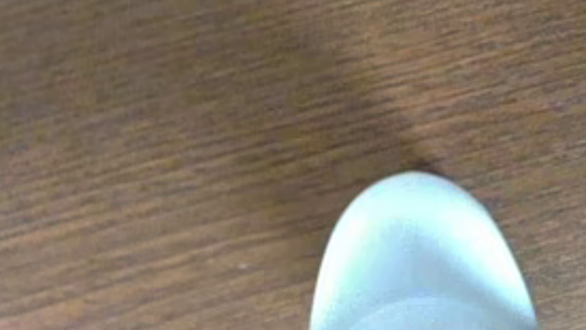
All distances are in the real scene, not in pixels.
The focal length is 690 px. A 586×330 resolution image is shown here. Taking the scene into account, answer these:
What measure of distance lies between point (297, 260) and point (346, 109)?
0.139 feet

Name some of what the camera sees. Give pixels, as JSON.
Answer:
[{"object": "small white bottle", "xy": [418, 277]}]

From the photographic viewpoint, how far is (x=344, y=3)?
18.5cm

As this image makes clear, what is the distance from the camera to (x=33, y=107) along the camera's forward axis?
0.20 m

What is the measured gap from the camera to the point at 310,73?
18.7 cm

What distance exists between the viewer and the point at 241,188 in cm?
19.0

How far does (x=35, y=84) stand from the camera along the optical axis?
0.20 meters

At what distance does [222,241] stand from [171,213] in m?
0.02

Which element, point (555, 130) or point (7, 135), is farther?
point (7, 135)

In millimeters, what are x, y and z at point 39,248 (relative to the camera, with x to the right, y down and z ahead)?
(-68, 23, 199)

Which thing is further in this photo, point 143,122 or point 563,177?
point 143,122

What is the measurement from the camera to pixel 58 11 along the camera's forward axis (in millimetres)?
200

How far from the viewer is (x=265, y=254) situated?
18.8cm

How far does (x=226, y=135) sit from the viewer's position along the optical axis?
0.625 ft

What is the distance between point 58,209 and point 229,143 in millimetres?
50

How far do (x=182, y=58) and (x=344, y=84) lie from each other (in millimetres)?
45

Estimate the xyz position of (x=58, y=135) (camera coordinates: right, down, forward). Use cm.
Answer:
(-6.3, -0.8, 19.9)

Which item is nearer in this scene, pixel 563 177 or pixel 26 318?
pixel 563 177
